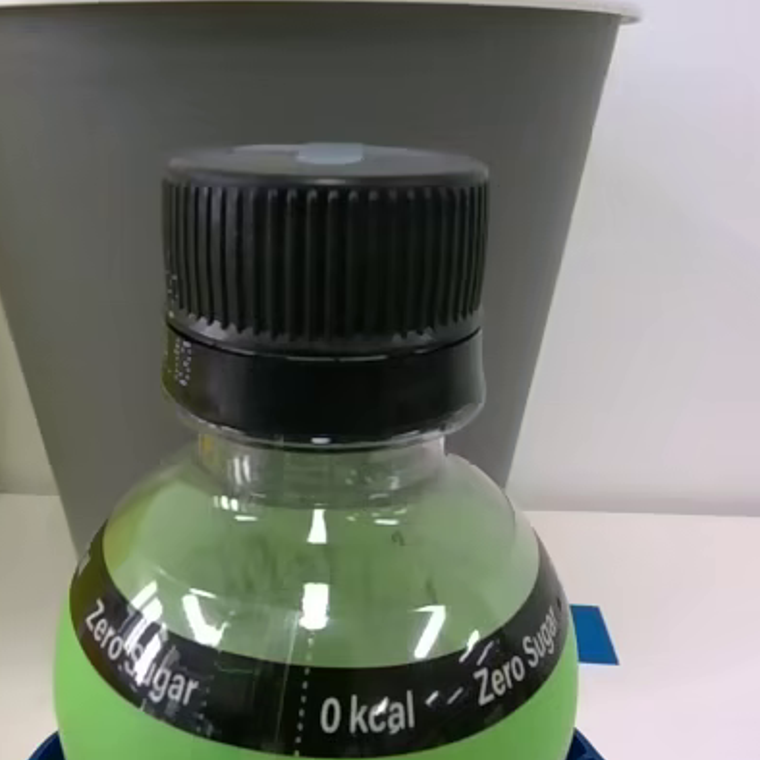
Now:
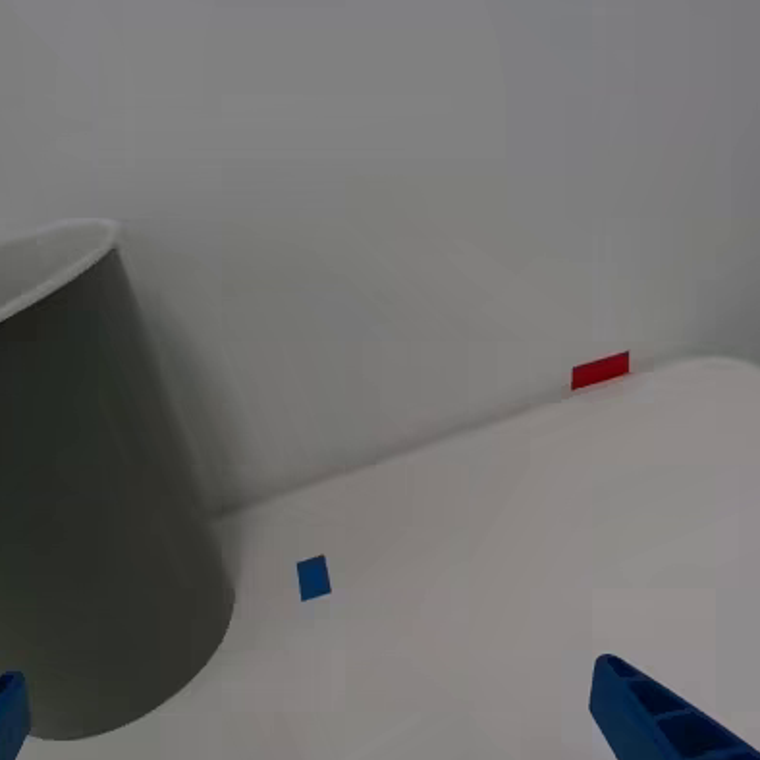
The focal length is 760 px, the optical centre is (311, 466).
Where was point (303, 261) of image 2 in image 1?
[713, 214]
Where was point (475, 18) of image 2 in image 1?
out of view
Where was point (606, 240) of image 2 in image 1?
out of view
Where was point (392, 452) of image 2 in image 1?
[677, 507]
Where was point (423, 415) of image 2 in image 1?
[739, 476]
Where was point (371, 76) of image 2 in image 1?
out of view
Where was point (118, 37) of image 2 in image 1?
out of view
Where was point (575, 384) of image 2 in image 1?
out of view
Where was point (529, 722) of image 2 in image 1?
out of view
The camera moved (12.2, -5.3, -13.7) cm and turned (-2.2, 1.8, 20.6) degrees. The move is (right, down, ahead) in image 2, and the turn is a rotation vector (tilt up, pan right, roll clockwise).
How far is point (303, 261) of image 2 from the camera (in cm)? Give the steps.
Match in image 1: (713, 214)
Lens distortion: small
Without the rotation = (713, 214) rotated by (2.2, -1.8, -20.6) degrees = (571, 63)
Disparity in x = 571 − 303 = 268 px
Pixels from centre = 571 − 311 = 260 px
Depth = (focal length × move right − pixels from centre × move ahead) / disparity = (760 × 12.2 − 260 × (-13.7)) / 268 = (9272 − (-3562)) / 268 = 12834 / 268 = 47.9 cm
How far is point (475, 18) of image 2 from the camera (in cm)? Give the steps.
Match in image 1: out of view, so can't triangulate
Depth ≈ 42.3 cm
